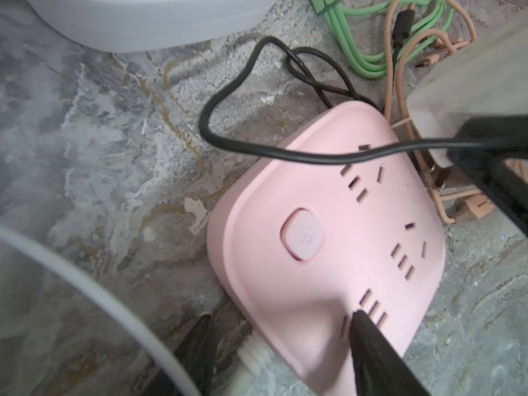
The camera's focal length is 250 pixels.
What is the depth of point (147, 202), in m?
0.096
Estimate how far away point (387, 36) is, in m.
0.158
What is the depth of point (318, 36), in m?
0.143
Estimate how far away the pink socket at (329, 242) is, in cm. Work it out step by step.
Actual size ≈ 9.7 cm
Edge pixels: (254, 164), (415, 332)
Apparent size = √((415 − 254)² + (332 − 164)²) = 233 px
Distance = focal length × actual size ÷ apparent size = 250 × 9.7 ÷ 233 = 10.4 cm
